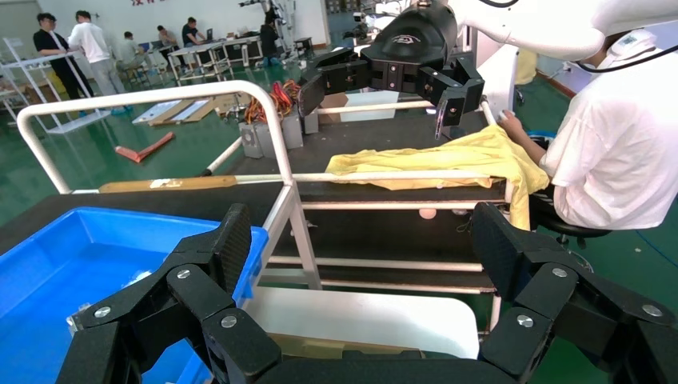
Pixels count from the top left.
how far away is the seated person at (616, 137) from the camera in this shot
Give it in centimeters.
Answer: Roughly 97.6 cm
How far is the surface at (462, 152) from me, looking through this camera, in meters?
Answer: Roughly 1.157 m
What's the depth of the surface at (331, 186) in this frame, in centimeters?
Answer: Roughly 119.6 cm
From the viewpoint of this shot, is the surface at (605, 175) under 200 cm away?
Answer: Yes
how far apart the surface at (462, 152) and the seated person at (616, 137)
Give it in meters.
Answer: Roughly 0.416 m
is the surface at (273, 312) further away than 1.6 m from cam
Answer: No
